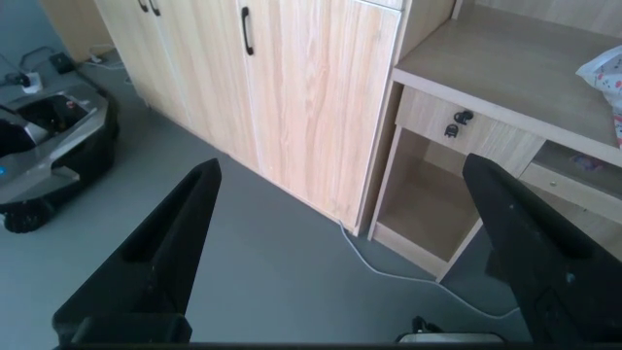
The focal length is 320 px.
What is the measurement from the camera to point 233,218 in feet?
3.794

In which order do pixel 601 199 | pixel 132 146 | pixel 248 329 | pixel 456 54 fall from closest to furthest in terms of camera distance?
pixel 601 199 < pixel 456 54 < pixel 248 329 < pixel 132 146

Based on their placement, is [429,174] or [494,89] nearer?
[494,89]

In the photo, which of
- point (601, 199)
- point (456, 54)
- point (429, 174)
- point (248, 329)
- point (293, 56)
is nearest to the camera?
point (601, 199)

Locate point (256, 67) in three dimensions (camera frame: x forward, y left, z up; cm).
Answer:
(88.3, 16.0, 30.4)

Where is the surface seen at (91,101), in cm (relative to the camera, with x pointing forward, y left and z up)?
(119.1, 83.5, 28.6)

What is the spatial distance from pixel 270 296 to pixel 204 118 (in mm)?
688

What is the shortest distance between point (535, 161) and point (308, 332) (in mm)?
727

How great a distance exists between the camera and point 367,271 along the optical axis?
1063 mm

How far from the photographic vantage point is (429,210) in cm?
108.6

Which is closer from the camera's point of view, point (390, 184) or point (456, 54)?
point (456, 54)

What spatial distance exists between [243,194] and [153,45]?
0.615 meters

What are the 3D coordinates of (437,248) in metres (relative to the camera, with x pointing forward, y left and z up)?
(1.000, -0.384, -0.219)

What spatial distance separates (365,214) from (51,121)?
1.208 metres

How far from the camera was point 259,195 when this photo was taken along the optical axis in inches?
48.11

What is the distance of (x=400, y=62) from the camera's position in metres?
0.671

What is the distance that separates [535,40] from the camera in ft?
2.454

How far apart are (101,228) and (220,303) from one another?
0.507 m

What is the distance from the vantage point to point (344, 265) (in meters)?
1.071

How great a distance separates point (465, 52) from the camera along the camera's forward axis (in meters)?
0.707

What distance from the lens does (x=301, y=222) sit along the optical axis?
3.817ft

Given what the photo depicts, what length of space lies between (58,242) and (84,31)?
112.7cm

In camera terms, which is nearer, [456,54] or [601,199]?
[601,199]
